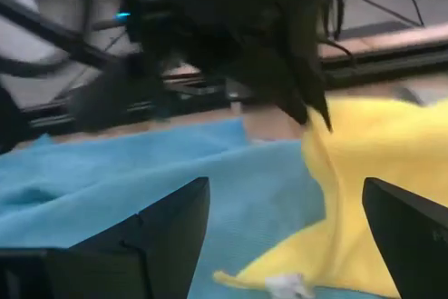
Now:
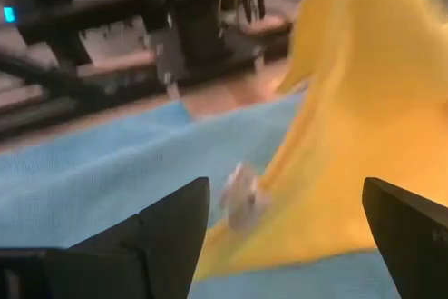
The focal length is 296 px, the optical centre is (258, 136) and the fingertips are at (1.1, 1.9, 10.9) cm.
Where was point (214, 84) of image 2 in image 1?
[274, 106]
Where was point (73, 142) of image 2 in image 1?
[147, 140]
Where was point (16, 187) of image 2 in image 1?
[102, 173]
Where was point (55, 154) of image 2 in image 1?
[133, 149]
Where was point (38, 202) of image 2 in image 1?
[118, 193]
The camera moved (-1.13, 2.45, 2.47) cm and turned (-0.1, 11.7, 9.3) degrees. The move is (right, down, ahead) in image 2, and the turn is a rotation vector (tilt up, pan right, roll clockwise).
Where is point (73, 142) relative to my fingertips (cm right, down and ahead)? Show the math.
In image 1: (147, 140)
Lens distortion: small
Without the rotation = (147, 140) rotated by (0.1, -11.7, -9.3) degrees = (74, 165)
Shift in y = 165 - 142 = 23 px
Pixels from centre = 165 - 136 = 29 px
Depth = (focal length * move down - pixels from centre * move ahead) / shift = (296 * 2.45 - 29 * 2.47) / 23 = (725.2 - 71.63) / 23 = 653.57 / 23 = 28.4 cm
Right of the camera: about -18.0 cm
Down from the camera: about 0.5 cm
Offset = (right, down, depth) - fingertips = (-18.0, 0.5, 28.4) - (1.1, 1.9, 10.9) = (-19.1, -1.4, 17.5) cm
Would the fingertips close on that exact spot? no
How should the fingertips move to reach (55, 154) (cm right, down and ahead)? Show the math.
In image 1: (133, 149)
Lens distortion: small
Without the rotation = (133, 149) rotated by (0.1, -11.7, -9.3) degrees = (59, 178)
Shift in y = 178 - 154 = 24 px
Pixels from centre = 178 - 136 = 42 px
Depth = (focal length * move down - pixels from centre * move ahead) / shift = (296 * 2.45 - 42 * 2.47) / 24 = (725.2 - 103.74) / 24 = 621.46 / 24 = 25.9 cm
Right of the camera: about -18.0 cm
Down from the camera: about 1.5 cm
Offset = (right, down, depth) - fingertips = (-18.0, 1.5, 25.9) - (1.1, 1.9, 10.9) = (-19.1, -0.4, 15.0) cm
Would the fingertips close on that exact spot? no
